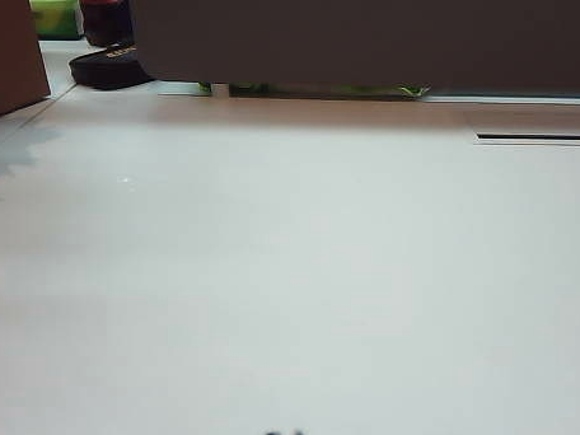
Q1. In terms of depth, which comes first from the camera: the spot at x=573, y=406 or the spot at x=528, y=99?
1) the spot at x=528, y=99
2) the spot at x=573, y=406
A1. 2) the spot at x=573, y=406

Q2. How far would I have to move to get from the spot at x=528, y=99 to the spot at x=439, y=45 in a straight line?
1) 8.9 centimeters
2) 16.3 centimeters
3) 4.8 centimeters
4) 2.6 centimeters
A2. 2) 16.3 centimeters

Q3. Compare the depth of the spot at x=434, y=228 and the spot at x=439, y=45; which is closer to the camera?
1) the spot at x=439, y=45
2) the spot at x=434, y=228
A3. 2) the spot at x=434, y=228

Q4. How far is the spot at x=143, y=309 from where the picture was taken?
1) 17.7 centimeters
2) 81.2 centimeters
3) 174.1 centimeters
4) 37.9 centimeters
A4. 4) 37.9 centimeters

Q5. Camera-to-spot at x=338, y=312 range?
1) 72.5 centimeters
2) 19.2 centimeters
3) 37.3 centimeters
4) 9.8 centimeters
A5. 3) 37.3 centimeters

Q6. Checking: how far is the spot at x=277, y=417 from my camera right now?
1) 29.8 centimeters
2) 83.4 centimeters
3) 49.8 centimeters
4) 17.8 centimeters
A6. 1) 29.8 centimeters

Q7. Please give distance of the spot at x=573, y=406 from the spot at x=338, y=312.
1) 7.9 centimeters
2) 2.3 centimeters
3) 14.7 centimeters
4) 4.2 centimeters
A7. 3) 14.7 centimeters

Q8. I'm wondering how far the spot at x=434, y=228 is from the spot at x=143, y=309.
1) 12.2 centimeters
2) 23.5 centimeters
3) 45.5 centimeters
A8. 2) 23.5 centimeters

